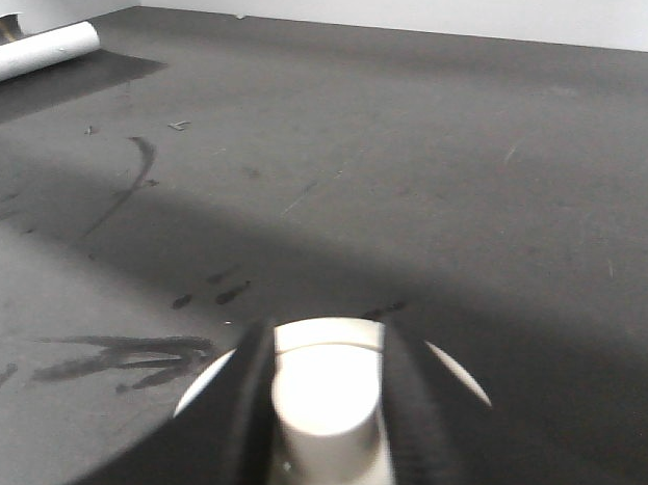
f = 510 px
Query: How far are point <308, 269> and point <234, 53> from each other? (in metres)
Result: 0.46 metres
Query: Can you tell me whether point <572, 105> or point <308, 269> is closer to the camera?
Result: point <308, 269>
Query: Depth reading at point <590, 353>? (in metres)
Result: 0.24 metres
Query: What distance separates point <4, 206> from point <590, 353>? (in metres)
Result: 0.39 metres
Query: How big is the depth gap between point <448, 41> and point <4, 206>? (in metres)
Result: 0.27 metres
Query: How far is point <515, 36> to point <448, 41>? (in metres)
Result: 0.08 metres
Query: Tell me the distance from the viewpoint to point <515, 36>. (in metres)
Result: 0.63 metres
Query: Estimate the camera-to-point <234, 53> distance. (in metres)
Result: 0.66 metres
